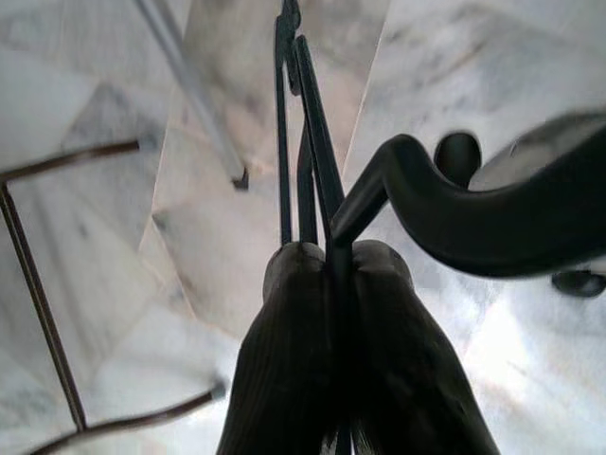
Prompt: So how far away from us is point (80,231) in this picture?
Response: 695 mm.

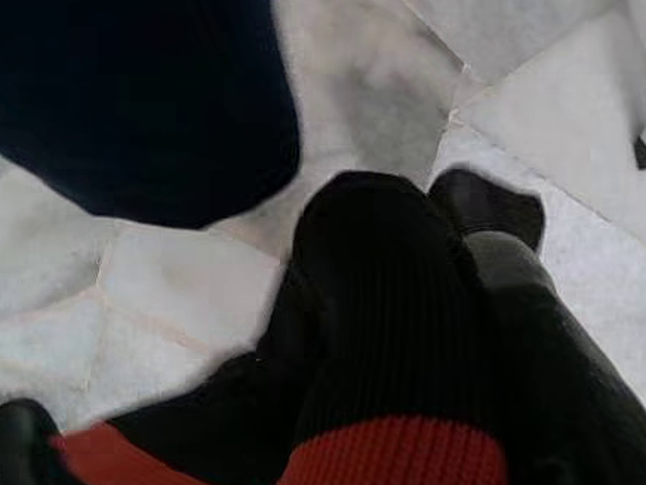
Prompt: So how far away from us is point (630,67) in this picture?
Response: 658 mm.

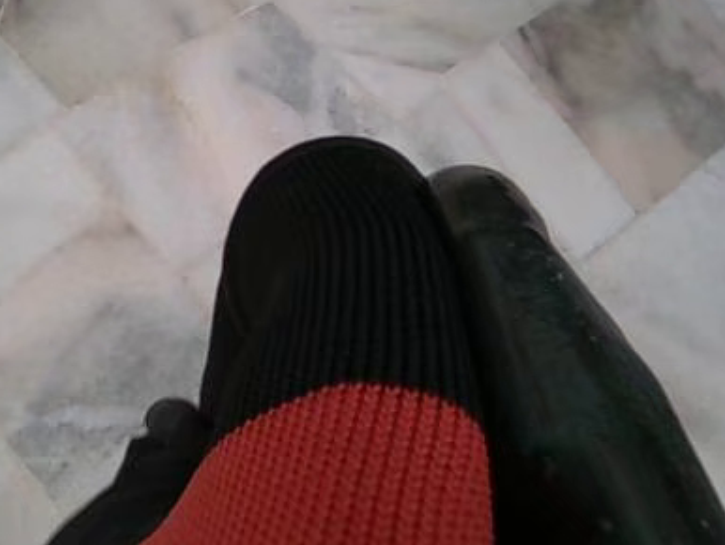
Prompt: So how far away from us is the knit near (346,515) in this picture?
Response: 60 mm.

